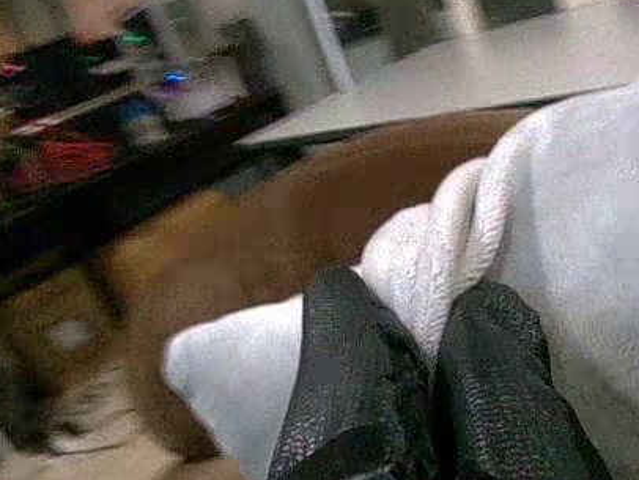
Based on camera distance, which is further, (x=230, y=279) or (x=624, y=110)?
(x=230, y=279)

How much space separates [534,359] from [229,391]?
5.8 cm

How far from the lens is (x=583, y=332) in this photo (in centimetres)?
9.2

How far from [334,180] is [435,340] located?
80.0 centimetres

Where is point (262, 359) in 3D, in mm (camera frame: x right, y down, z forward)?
(-9, 20, 106)

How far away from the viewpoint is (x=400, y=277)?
91mm

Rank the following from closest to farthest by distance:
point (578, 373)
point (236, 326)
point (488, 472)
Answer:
point (488, 472) < point (578, 373) < point (236, 326)

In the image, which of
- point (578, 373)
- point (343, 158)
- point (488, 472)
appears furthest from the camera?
point (343, 158)

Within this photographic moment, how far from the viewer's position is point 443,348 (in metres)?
0.077

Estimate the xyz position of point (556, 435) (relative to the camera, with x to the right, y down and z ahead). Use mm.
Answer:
(23, 19, 61)

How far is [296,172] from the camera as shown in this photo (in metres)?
0.927

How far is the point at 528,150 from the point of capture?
0.363 ft

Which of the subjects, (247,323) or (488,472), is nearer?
(488,472)

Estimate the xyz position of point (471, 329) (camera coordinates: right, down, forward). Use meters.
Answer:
(0.018, 0.011, 0.076)

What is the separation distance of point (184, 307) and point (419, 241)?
0.841 m

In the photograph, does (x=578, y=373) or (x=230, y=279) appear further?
(x=230, y=279)

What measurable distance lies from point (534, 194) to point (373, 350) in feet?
0.164

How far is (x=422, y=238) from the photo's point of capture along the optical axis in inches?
3.82

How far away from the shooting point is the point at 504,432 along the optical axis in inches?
2.40

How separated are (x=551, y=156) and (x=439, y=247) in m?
0.031

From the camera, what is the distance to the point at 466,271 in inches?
3.64

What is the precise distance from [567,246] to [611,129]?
22mm

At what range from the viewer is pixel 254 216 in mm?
926
